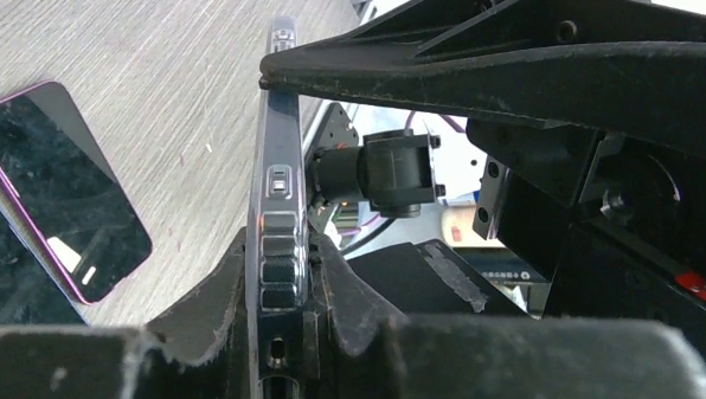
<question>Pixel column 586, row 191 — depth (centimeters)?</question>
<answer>Depth: 15.7 centimeters.</answer>
